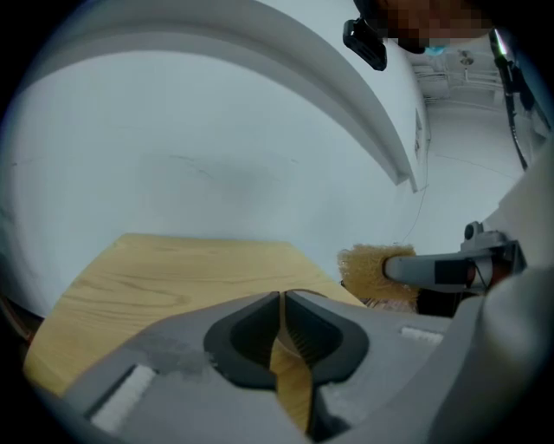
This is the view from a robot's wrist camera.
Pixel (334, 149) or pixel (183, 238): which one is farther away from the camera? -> Pixel (334, 149)
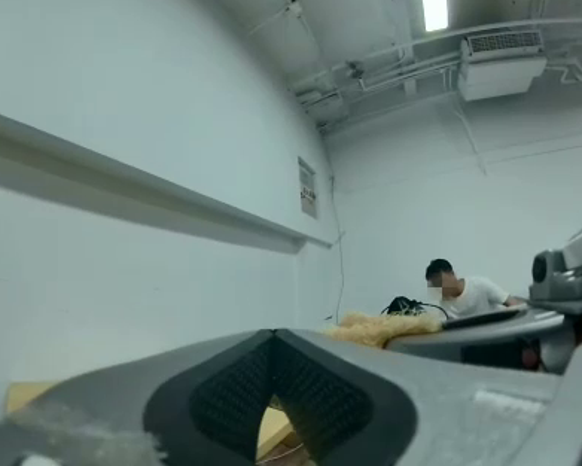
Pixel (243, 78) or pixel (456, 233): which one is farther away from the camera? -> Pixel (456, 233)
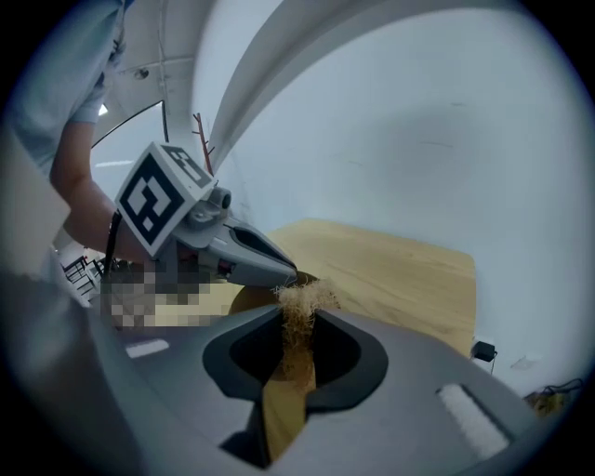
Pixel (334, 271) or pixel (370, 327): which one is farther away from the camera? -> Pixel (334, 271)
